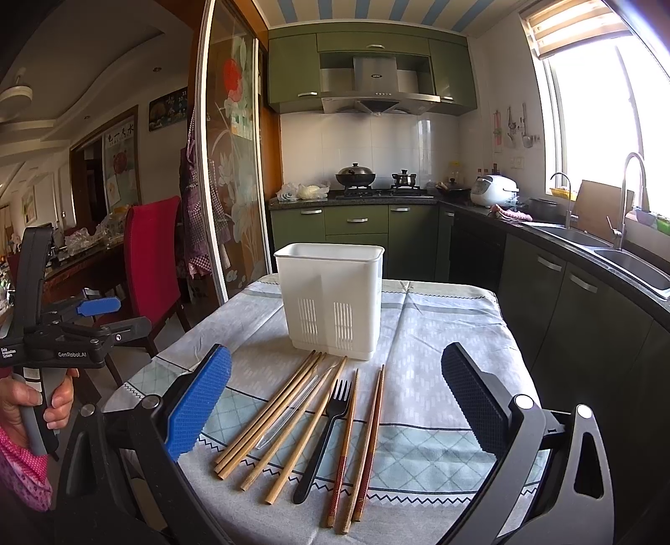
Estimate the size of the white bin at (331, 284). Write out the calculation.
Actual size ≈ 16.0 cm
Opposite edges: (324, 350), (329, 244)
Size in the image = √((329 - 324)² + (350 - 244)²) = 106 px
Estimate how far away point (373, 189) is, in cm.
224.7
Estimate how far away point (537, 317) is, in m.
0.757
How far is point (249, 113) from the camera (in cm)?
139.3
